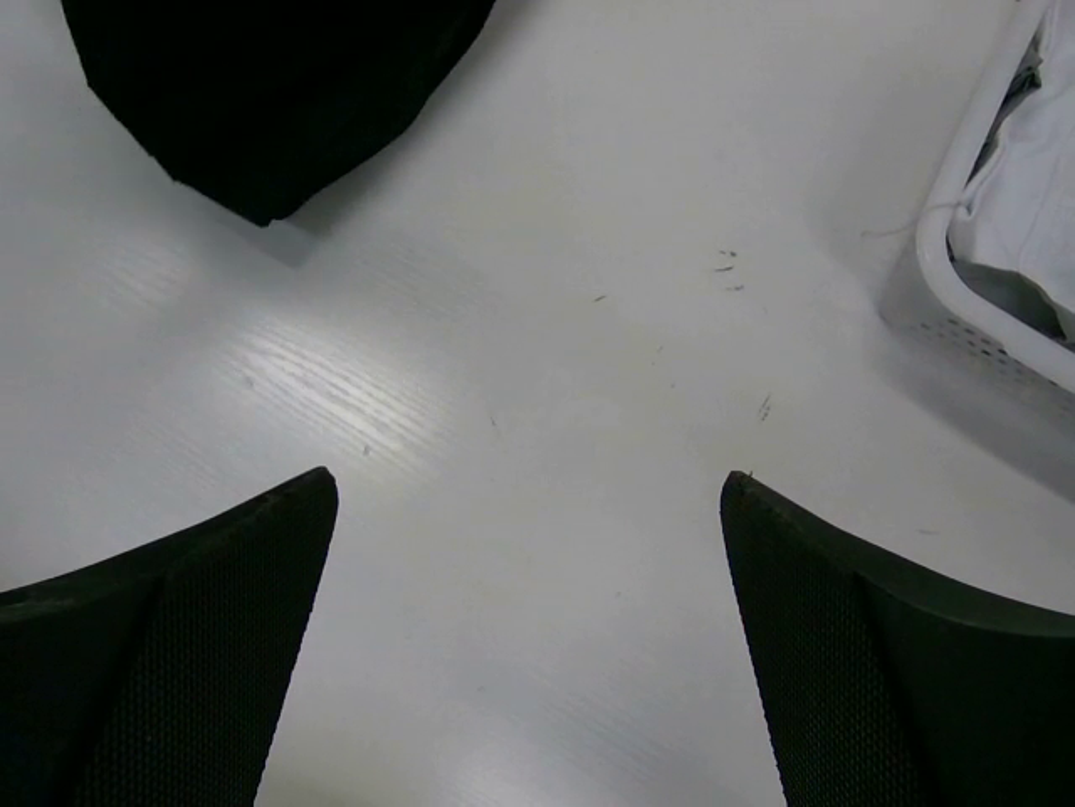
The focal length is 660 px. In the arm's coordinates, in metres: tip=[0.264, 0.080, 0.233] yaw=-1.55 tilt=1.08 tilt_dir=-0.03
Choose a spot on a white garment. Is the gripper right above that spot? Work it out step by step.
White garment: pixel (1013, 226)
Spot straight below the gripper: (506, 514)
Error right in the picture: about 0.254 m
Error up in the picture: about 0.145 m
Picture right, in the arm's axes = (cos(yaw), sin(yaw)) = (cos(-1.55), sin(-1.55)) = (0.021, -1.000)
Picture up, in the arm's axes = (-sin(yaw), cos(yaw)) = (1.000, 0.021)
Move = error right * picture right + error up * picture up = 0.254 * (0.021, -1.000) + 0.145 * (1.000, 0.021) = (0.150, -0.251) m
Target = tip + move = (0.264, 0.080) + (0.150, -0.251) = (0.414, -0.171) m
Length of the move = sqrt(0.150^2 + (-0.251)^2) = 0.292 m
Lined up (within 0.02 m)? 0.292 >= 0.02, so no
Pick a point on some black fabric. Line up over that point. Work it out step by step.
Black fabric: pixel (259, 101)
Spot straight below the gripper: (506, 514)
Error right in the picture: about -0.147 m
Error up in the picture: about 0.230 m
Picture right, in the arm's axes = (cos(yaw), sin(yaw)) = (cos(-1.55), sin(-1.55)) = (0.021, -1.000)
Picture up, in the arm's axes = (-sin(yaw), cos(yaw)) = (1.000, 0.021)
Move = error right * picture right + error up * picture up = -0.147 * (0.021, -1.000) + 0.230 * (1.000, 0.021) = (0.227, 0.152) m
Target = tip + move = (0.264, 0.080) + (0.227, 0.152) = (0.491, 0.232) m
Length of the move = sqrt(0.227^2 + 0.152^2) = 0.273 m
Lined up to begin with (within 0.02 m)? 0.273 >= 0.02, so no
